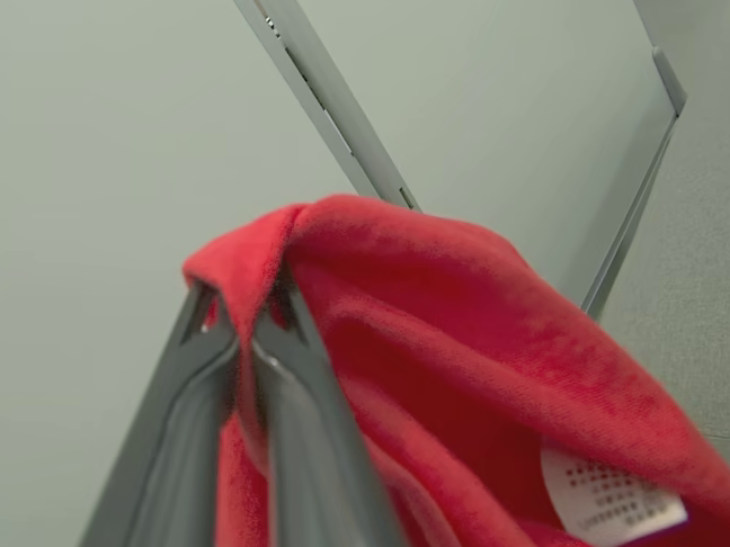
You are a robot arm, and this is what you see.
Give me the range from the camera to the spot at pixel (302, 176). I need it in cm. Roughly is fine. Approximately 66 cm.
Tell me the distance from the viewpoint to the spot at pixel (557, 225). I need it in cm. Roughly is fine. Approximately 105 cm.
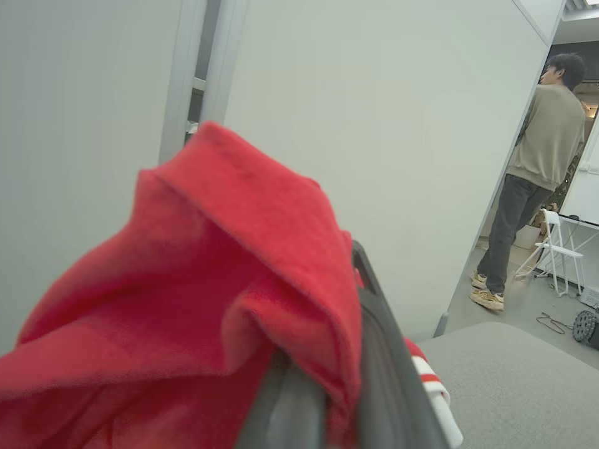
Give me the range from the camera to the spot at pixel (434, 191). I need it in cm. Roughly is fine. Approximately 86 cm.
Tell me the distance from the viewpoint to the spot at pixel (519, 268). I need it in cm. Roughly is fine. Approximately 287 cm.
